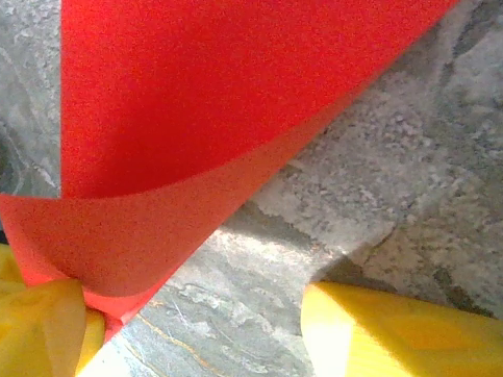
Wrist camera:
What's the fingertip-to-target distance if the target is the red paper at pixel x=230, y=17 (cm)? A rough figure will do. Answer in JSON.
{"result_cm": 6}
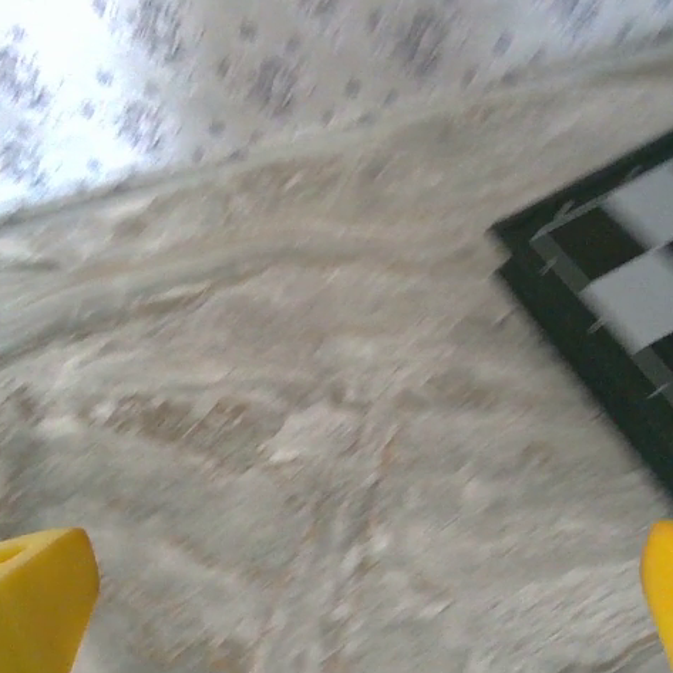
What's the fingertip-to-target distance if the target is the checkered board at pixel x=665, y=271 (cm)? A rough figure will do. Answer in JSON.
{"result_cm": 22}
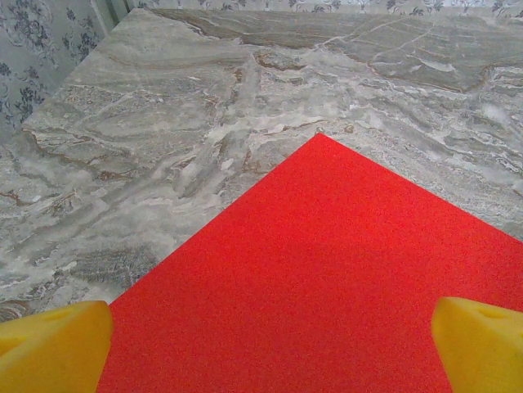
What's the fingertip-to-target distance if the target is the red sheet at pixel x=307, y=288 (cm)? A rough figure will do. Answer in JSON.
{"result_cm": 7}
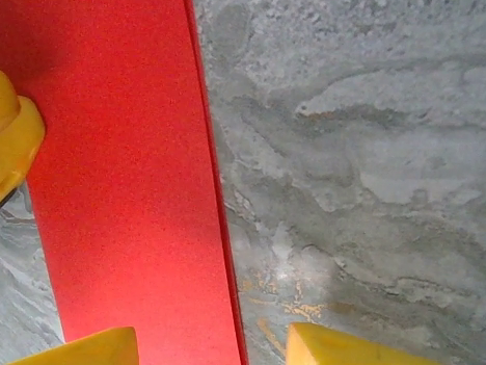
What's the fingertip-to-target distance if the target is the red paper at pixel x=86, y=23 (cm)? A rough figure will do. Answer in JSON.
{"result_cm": 10}
